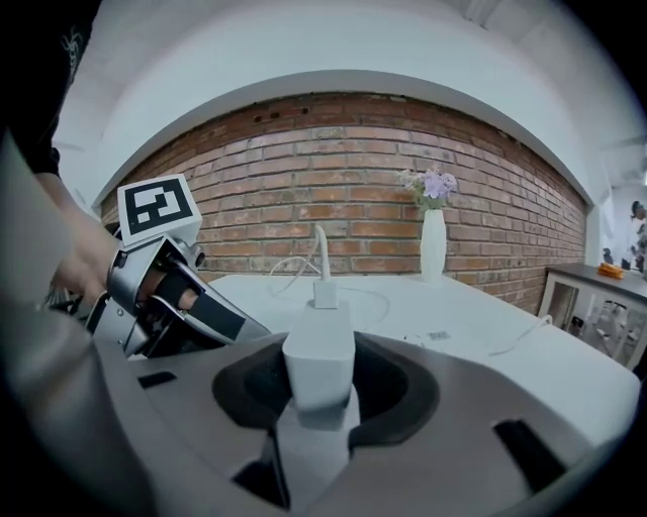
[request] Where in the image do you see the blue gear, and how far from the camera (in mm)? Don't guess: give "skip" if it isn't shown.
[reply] skip
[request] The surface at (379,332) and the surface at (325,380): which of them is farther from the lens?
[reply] the surface at (379,332)
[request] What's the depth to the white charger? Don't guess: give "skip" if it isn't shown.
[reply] around 76 millimetres
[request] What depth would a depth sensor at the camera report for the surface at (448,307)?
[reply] around 252 millimetres
